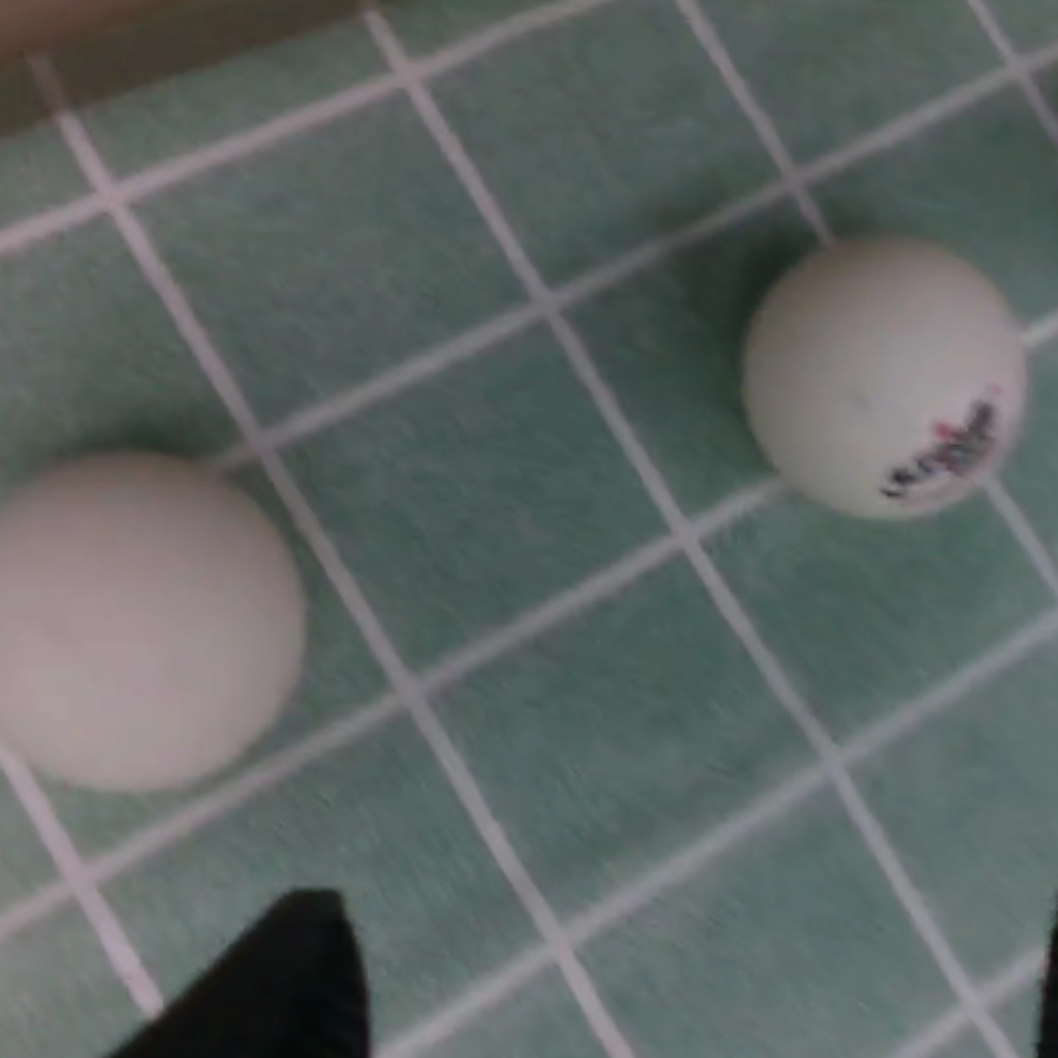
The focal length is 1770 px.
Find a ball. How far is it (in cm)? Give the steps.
Position in the image: (128, 606)
Opposite edges: (7, 501), (250, 745)
Size in the image = sqrt((250 - 7)^2 + (745 - 501)^2) = 344 px
True size ≈ 4.1 cm
Depth = focal length * true size / size in the image = 1770 * 4.1 / 344 = 21.1 cm
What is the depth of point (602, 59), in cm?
27.9
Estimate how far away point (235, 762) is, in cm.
23.6
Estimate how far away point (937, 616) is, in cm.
27.3
